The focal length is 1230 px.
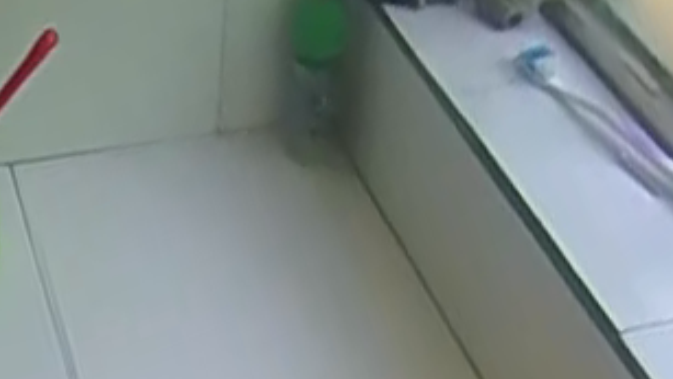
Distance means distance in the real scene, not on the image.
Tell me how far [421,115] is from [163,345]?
1.005 ft

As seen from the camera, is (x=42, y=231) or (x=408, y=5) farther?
(x=42, y=231)

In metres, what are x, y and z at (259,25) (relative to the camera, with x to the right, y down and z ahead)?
(-0.055, -0.117, 0.882)

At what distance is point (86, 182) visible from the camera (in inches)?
35.48

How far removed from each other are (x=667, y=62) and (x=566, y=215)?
13.1cm

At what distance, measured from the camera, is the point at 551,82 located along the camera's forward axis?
2.426ft

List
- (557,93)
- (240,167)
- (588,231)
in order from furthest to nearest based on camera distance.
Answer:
(240,167) > (557,93) > (588,231)

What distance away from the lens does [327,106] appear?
2.829 feet

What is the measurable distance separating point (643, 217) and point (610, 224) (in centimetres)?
2.2

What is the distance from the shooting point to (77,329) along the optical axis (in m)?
0.996

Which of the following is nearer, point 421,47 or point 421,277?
point 421,47

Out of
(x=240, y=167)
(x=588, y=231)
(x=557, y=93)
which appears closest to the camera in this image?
(x=588, y=231)

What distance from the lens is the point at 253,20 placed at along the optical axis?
0.878 m

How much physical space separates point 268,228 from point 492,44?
0.841 ft

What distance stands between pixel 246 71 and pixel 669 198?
1.164 feet

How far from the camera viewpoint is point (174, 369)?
1.016 meters

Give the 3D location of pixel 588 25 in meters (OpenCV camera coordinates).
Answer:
(0.152, -0.100, 0.786)

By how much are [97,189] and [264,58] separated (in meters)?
0.158

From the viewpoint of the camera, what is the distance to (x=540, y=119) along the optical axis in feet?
2.346

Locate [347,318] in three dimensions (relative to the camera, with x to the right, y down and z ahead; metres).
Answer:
(0.009, 0.103, 0.981)

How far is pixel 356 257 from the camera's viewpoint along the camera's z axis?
3.111ft

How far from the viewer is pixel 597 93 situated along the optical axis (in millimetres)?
730

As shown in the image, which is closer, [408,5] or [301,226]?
[408,5]
